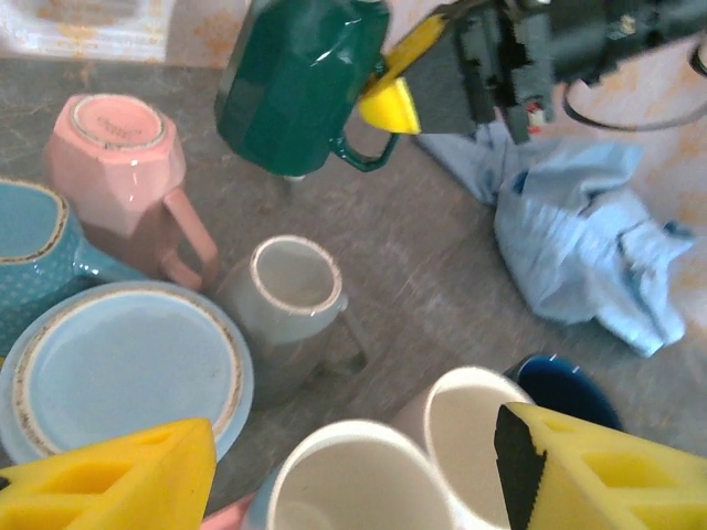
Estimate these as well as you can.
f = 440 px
Relative to the jaws, the side-to-side position of the green mug at (298, 83) is 3 cm to the left.
Centering the claw on the pink upturned mug at (111, 144) means moving it 13 cm to the left and 3 cm up.
The image puts the blue plate at (122, 375) at a depth of 19 cm.
Relative to the jaws, the side-to-side position of the grey mug at (289, 298) is 3 cm to the left.
The horizontal offset in the image from the tool tip to the blue plate at (122, 375) is 10 cm to the left.
The fingertips would draw level with the grey mug at (289, 298) after a forward move of 13 cm.
In the tool frame, the green mug at (298, 83)'s up/down displacement from the approach line is 6 cm up.
